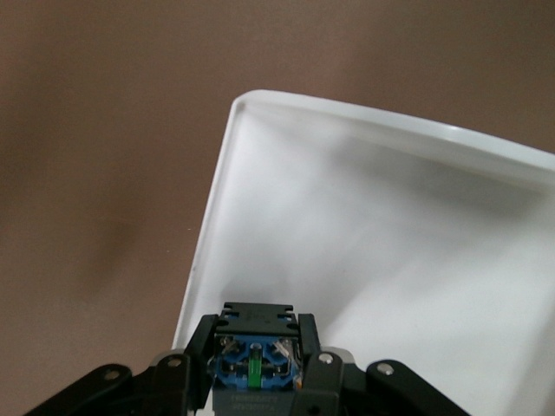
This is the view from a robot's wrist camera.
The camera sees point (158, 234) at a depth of 373mm.
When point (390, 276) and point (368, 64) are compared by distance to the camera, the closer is point (390, 276).
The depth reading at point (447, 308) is 165mm.
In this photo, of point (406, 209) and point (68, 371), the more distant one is point (68, 371).
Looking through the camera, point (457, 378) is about 169mm away.
